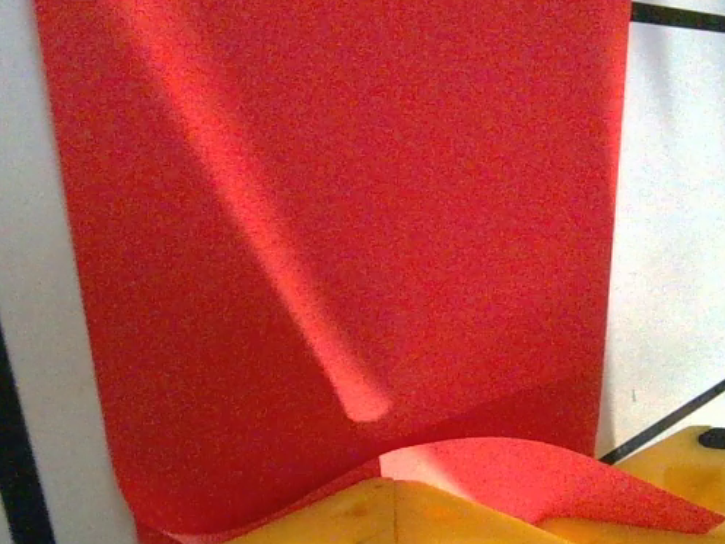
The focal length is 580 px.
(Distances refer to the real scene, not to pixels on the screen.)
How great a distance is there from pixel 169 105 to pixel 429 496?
63 millimetres

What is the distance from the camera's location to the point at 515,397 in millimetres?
111

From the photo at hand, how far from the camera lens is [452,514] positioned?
7.6 cm

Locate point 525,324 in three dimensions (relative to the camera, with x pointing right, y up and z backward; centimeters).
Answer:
(3.2, -1.0, -11.0)

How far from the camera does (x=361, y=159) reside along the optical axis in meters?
0.086

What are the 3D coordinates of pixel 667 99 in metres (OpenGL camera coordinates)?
(0.070, 0.040, -0.132)

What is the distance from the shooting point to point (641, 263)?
133 mm

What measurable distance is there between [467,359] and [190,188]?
0.056 m

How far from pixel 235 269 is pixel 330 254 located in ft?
0.048

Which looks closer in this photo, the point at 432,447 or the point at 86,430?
the point at 86,430

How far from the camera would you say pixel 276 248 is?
0.262 feet

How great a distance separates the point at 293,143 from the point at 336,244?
0.015 meters

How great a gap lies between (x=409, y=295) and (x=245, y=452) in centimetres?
3.5

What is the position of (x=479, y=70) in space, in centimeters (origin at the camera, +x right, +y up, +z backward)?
(2.0, 3.4, -9.7)

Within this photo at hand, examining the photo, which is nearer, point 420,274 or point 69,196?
point 69,196

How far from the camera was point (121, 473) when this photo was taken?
70mm

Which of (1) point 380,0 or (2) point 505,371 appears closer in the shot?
(1) point 380,0

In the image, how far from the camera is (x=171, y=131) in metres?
0.070

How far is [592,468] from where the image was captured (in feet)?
0.343

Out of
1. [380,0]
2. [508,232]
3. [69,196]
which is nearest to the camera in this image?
[69,196]

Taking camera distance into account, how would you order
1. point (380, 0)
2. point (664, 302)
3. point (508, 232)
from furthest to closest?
point (664, 302)
point (508, 232)
point (380, 0)

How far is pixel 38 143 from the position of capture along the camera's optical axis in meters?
0.062

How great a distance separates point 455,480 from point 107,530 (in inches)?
2.28
